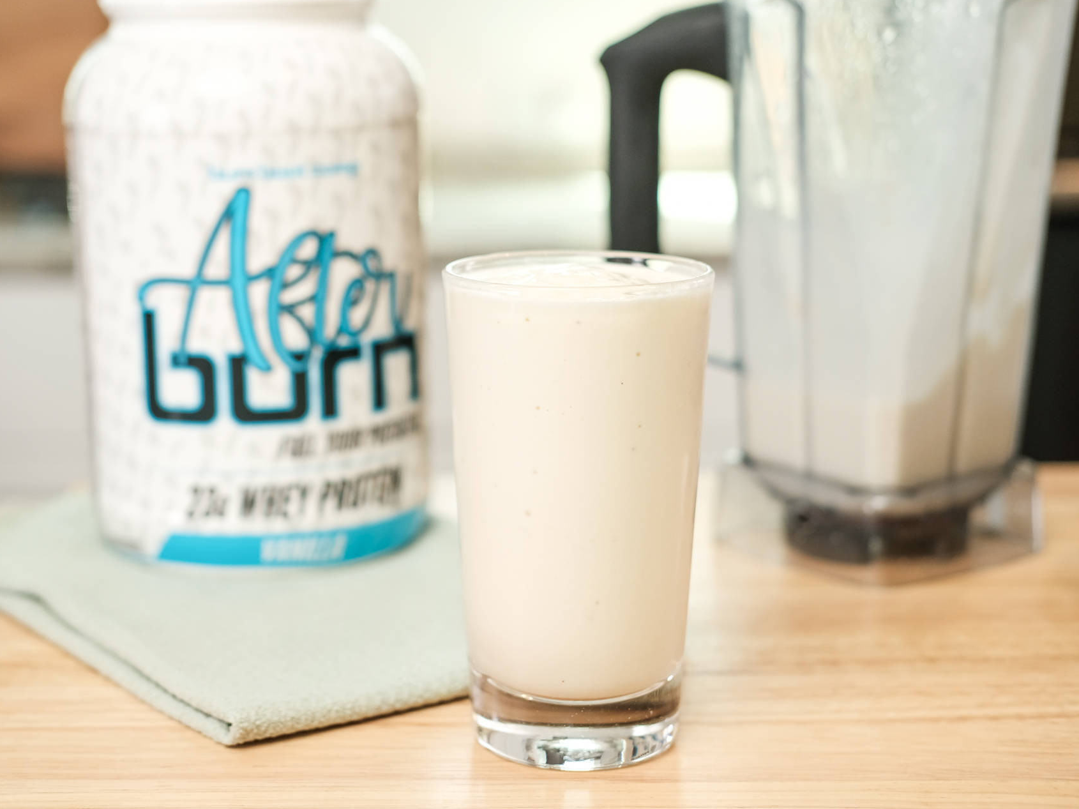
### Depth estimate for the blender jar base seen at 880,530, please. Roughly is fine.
83 centimetres.

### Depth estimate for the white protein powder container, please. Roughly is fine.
81 centimetres.

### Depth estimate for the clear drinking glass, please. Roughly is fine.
67 centimetres.

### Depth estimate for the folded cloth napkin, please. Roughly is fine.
78 centimetres.

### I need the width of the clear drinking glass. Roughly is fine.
8 centimetres.

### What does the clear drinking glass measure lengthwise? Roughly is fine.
17 centimetres.

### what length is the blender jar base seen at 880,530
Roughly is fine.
13 centimetres.

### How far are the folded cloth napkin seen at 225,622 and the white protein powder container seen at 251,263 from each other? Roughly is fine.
14 centimetres.

